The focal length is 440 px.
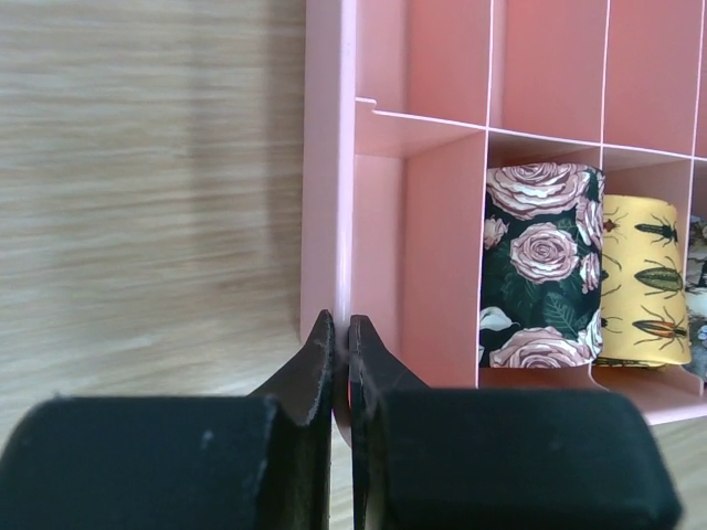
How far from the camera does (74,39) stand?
0.171 m

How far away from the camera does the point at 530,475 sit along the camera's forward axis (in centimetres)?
3.2

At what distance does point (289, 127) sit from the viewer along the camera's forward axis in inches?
8.03

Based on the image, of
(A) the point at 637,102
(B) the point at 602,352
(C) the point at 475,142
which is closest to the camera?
(C) the point at 475,142

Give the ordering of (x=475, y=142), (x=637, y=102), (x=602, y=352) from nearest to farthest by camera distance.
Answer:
1. (x=475, y=142)
2. (x=602, y=352)
3. (x=637, y=102)

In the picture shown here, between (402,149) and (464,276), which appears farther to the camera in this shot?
(402,149)

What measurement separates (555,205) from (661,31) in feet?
0.428

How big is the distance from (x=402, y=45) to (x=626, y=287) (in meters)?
0.154

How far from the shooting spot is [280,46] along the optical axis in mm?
200

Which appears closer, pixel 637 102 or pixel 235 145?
pixel 235 145

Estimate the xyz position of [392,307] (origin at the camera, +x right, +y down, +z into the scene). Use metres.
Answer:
(0.019, 0.020, 0.221)

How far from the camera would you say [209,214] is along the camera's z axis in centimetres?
19.4

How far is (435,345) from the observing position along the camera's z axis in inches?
7.52

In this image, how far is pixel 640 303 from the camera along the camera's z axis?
18.5cm

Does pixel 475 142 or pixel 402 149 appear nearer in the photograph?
pixel 475 142

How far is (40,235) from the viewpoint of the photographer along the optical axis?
172 millimetres

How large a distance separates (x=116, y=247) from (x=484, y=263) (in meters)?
0.152

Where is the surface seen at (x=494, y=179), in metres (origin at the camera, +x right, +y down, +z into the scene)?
(0.054, -0.034, 0.168)

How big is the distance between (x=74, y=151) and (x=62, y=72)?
3.1 cm

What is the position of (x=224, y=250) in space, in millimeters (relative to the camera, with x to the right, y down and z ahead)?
(-59, -8, 197)

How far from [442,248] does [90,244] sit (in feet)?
0.485

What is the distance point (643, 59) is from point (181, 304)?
10.04 inches

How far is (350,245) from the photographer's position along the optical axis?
0.427 feet
